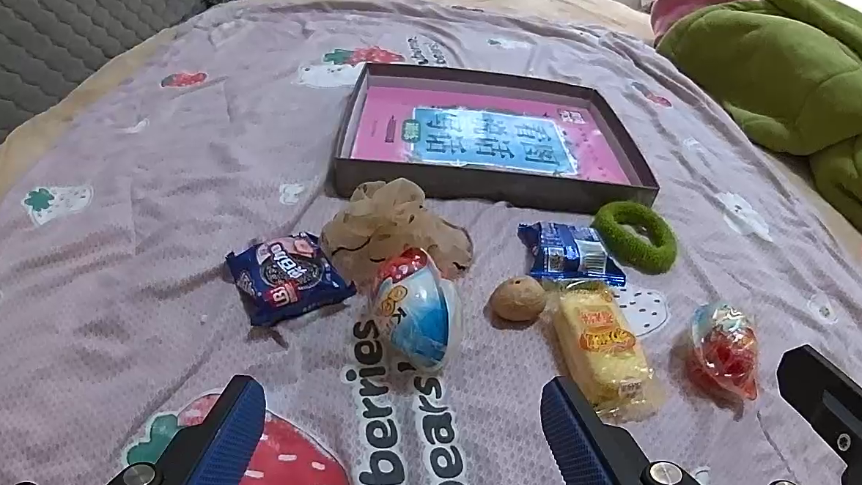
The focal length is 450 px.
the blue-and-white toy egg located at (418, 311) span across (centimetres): 5.9
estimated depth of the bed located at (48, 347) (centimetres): 22.6
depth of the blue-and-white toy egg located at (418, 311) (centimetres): 22.7
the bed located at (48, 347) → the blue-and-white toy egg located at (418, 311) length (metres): 0.245
